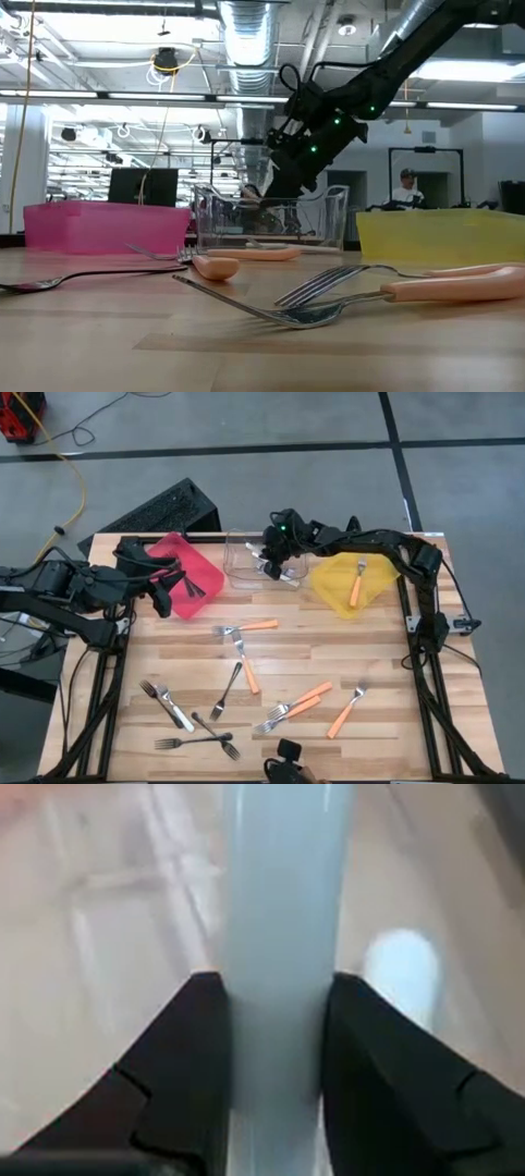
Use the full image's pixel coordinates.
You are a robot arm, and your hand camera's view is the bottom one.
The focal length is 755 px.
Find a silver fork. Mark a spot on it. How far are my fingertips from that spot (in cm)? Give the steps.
Where the fingertips would meet: pixel (272, 1010), depth ~ 10.9 cm
Silver fork: pixel (289, 829), depth ~ 9.4 cm
Ahead = object depth - fingertip depth = 9.4 - 10.9 = -1.5 cm
Right of the fingertips ~ 0.1 cm
Down from the fingertips ~ -2.5 cm
Distance = sqrt(ahead**2 + right**2 + down**2) = sqrt((-1.5)**2 + 0.1**2 + (-2.5)**2) = 2.9 cm
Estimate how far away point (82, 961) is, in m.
0.192
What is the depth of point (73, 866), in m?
0.204
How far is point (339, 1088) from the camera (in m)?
0.092
